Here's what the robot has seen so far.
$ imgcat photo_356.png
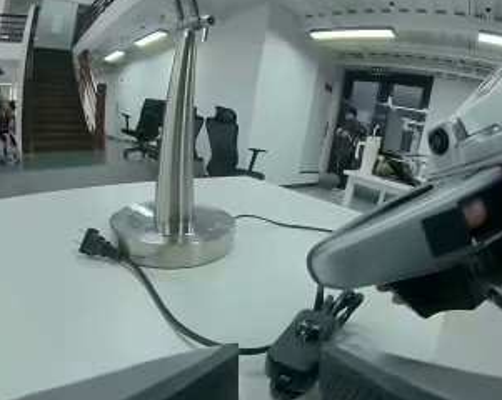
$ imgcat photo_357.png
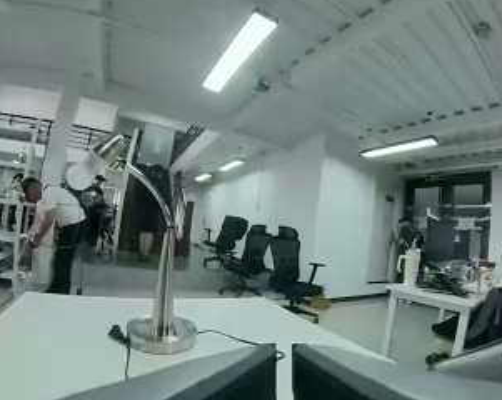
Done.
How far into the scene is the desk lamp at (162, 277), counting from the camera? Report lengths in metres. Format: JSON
{"answer_m": 0.49}

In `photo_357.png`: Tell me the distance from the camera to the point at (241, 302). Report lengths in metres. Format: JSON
{"answer_m": 0.85}

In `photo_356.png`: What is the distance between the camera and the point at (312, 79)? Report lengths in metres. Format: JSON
{"answer_m": 4.02}

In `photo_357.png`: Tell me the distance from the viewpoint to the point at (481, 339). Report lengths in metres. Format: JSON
{"answer_m": 1.07}

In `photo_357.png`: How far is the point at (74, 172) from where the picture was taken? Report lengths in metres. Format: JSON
{"answer_m": 0.43}

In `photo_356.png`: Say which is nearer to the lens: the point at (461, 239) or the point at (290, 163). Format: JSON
{"answer": "point at (461, 239)"}

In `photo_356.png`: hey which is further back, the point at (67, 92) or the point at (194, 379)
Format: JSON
{"answer": "point at (67, 92)"}

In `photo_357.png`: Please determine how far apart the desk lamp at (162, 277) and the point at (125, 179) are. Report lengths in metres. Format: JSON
{"answer_m": 5.04}

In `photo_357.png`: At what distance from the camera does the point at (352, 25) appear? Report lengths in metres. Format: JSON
{"answer_m": 1.86}

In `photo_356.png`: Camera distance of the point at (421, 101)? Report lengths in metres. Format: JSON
{"answer_m": 3.73}

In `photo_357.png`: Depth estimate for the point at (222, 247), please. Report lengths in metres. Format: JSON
{"answer_m": 4.58}

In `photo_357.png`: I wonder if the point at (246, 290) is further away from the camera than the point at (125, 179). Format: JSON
{"answer": false}

